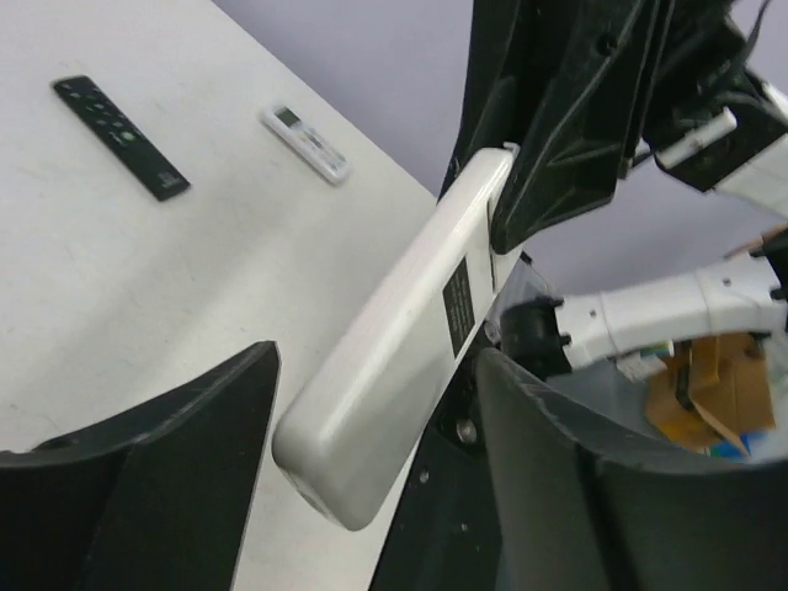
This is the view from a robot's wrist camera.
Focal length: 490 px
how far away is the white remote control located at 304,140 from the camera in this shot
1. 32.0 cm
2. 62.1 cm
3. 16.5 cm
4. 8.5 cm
2.

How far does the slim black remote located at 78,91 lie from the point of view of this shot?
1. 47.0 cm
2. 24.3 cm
1.

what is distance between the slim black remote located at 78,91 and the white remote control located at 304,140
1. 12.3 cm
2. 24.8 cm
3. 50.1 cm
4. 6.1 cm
2.

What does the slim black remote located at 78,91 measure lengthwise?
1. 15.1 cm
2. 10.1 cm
1.

